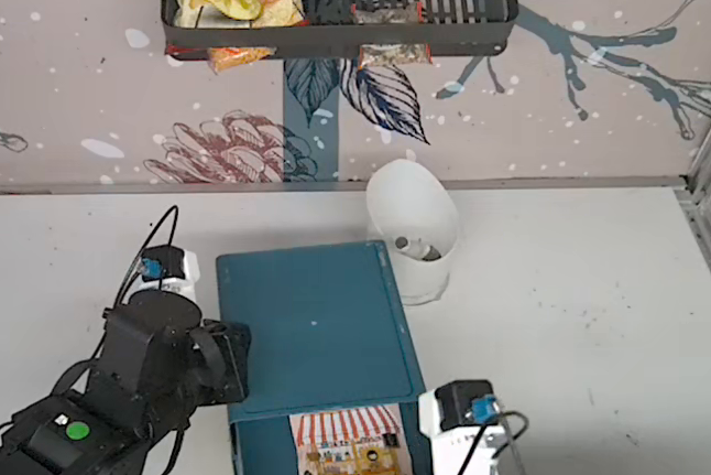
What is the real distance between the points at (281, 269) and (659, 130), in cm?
72.3
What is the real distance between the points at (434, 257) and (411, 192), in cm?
8.9
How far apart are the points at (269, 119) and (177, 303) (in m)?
0.635
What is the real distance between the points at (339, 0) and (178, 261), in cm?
53.2
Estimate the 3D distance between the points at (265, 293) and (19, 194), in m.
0.611
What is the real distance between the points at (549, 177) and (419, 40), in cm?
46.1
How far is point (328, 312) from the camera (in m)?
0.809
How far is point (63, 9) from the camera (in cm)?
105.3
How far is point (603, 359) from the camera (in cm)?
106.8
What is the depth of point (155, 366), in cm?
58.9
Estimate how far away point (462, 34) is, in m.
0.934
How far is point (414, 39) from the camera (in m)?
0.919
